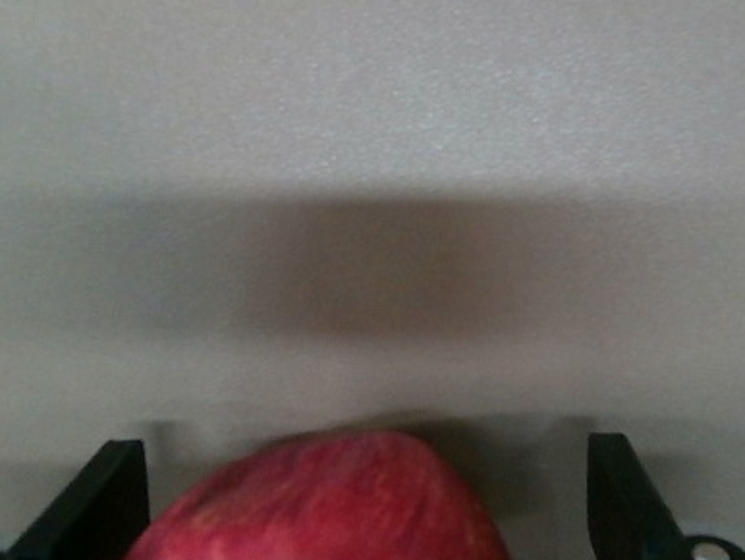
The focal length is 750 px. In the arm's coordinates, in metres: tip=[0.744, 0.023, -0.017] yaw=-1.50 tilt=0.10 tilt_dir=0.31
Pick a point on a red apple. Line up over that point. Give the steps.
Red apple: pixel (356, 528)
Going straight down, the gripper lands at: (372, 453)
Error right in the picture ≈ 0.003 m
Error up in the picture ≈ 0.008 m (as if seen from straight overhead; perspective puts the point's pixel below the landing spot)
Picture right, in the arm's axes = (cos(yaw), sin(yaw)) = (cos(-1.50), sin(-1.50)) = (0.071, -0.997)
Picture up, in the arm's axes = (-sin(yaw), cos(yaw)) = (0.997, 0.071)
Move = error right × picture right + error up × picture up = 0.003 × (0.071, -0.997) + 0.008 × (0.997, 0.071) = (0.008, -0.002) m
Target = tip + move = (0.744, 0.023) + (0.008, -0.002) = (0.752, 0.021) m
Distance to move = √(0.008² + (-0.002)²) = 0.008 m
Lined up before moving (within 0.02 m)? 0.008 < 0.02, so yes
